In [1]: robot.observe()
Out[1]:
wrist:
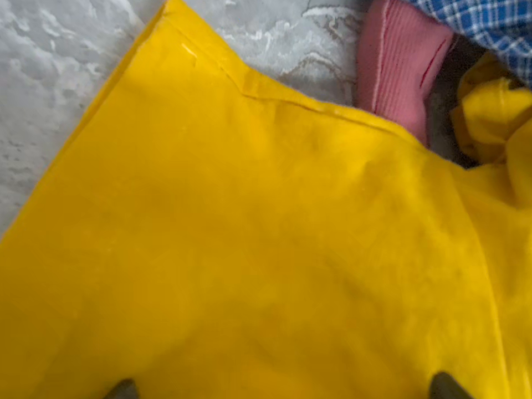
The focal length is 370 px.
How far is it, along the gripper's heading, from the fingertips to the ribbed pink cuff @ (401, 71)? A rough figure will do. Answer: 75 mm
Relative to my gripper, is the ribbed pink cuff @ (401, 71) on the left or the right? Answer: right
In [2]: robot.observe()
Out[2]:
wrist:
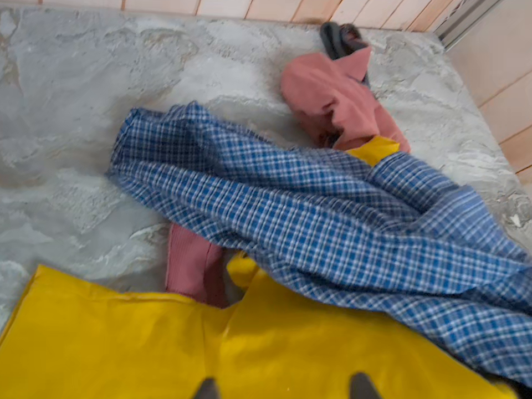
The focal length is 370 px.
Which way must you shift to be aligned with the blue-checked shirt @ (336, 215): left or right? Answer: right
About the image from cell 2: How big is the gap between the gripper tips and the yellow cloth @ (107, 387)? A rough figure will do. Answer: 166 mm
